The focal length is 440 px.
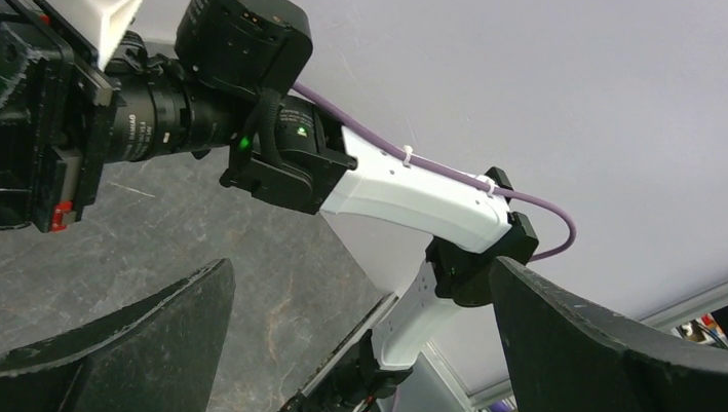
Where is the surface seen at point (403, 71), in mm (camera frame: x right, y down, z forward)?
(77, -265, 878)

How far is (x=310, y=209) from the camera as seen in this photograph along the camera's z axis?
335mm

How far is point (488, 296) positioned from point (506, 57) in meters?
0.508

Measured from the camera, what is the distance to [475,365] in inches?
37.83

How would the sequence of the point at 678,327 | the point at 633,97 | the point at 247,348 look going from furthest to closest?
the point at 678,327, the point at 633,97, the point at 247,348

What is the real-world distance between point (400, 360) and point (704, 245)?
56.2 cm

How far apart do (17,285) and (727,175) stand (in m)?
1.002

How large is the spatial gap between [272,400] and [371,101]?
0.590m

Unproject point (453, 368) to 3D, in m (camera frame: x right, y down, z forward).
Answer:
(0.199, 0.362, 0.982)

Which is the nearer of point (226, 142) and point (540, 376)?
point (540, 376)

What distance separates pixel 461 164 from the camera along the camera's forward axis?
87.4cm

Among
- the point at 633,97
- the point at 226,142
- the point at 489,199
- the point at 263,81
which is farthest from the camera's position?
the point at 633,97

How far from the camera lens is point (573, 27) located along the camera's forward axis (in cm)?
74.3

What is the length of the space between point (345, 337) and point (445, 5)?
2.092 ft

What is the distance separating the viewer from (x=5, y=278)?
48.1cm

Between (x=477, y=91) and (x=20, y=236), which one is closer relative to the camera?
(x=20, y=236)

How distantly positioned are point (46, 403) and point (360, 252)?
3.098 feet

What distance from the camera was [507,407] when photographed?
3.275 ft

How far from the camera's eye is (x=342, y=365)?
707 millimetres

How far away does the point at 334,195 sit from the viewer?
33.6 cm

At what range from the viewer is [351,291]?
0.902 meters

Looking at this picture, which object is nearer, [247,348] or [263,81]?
[263,81]

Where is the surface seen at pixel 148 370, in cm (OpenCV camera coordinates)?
(-4.4, 3.3, 8.9)
